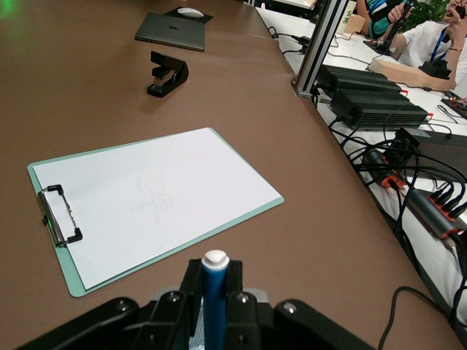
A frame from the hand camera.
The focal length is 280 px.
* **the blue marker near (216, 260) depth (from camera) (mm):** 142
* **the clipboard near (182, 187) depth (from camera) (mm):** 422
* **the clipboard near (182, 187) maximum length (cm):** 31.0
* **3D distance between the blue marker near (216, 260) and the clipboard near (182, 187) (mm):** 289
